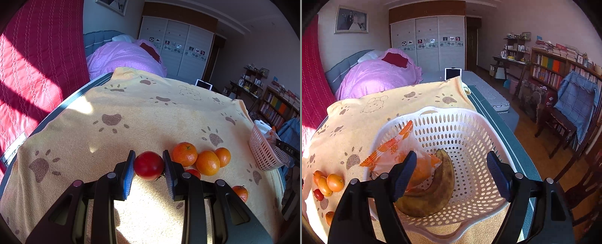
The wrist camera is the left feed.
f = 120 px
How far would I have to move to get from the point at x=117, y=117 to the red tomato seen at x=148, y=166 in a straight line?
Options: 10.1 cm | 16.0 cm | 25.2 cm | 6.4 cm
16.0 cm
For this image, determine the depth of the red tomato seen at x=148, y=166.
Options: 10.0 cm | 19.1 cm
10.0 cm
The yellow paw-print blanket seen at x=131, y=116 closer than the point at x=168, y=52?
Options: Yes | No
Yes
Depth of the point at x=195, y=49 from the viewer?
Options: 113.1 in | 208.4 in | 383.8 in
113.1 in
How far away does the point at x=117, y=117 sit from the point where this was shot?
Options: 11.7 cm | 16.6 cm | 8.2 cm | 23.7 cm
23.7 cm
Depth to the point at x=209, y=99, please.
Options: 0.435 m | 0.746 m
0.435 m
